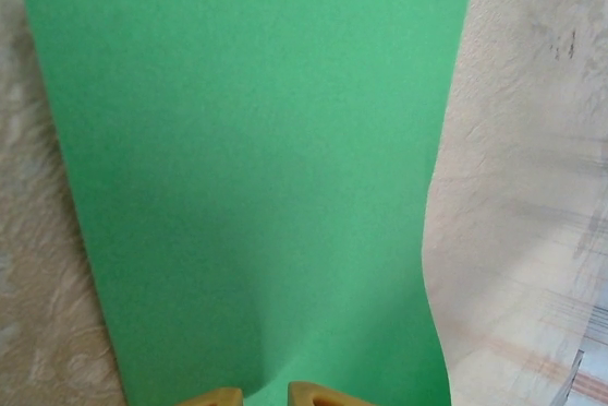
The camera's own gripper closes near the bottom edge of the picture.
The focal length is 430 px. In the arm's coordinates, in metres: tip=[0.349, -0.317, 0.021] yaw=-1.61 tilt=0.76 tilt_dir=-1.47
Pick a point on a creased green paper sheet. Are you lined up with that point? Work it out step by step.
Creased green paper sheet: pixel (251, 133)
Going straight down, the gripper lands at: (252, 395)
Gap right in the picture ≈ -0.002 m
Gap up in the picture ≈ 0.058 m
Picture right, in the arm's axes = (cos(yaw), sin(yaw)) = (cos(-1.61), sin(-1.61)) = (-0.039, -0.999)
Picture up, in the arm's axes = (-sin(yaw), cos(yaw)) = (0.999, -0.039)
Move = gap right * picture right + gap up * picture up = -0.002 * (-0.039, -0.999) + 0.058 * (0.999, -0.039) = (0.058, 0.000) m
Goal = tip + move = (0.349, -0.317) + (0.058, 0.000) = (0.407, -0.317) m
Length of the move = sqrt(0.058^2 + 0.000^2) = 0.058 m
Lined up (within 0.02 m)? 0.058 >= 0.02, so no
